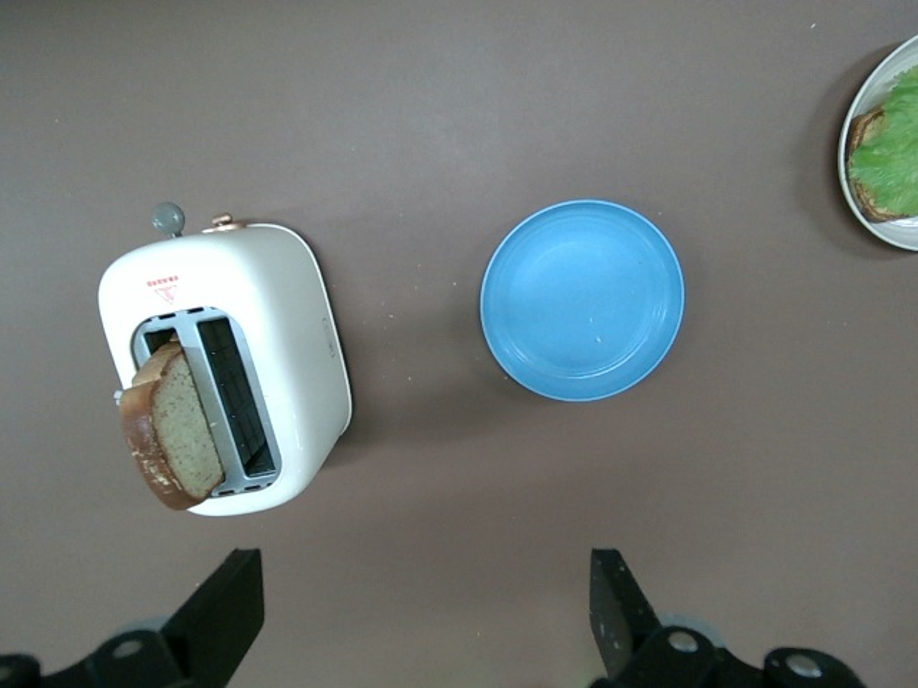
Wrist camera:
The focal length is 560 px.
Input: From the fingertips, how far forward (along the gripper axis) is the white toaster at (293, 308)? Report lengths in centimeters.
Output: 29.2 cm in the pointing direction.
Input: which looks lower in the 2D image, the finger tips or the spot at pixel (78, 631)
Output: The spot at pixel (78, 631) is lower in the 2D image.
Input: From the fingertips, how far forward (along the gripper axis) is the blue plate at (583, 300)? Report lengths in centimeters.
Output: 39.8 cm in the pointing direction.
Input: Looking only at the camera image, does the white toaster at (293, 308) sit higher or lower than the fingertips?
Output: The white toaster at (293, 308) is higher in the camera image.
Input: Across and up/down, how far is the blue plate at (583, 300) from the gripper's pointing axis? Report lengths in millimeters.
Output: Move 128 mm to the right and 77 mm up.
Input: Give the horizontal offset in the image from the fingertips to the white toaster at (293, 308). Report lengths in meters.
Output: Best guess: 0.128 m to the left.
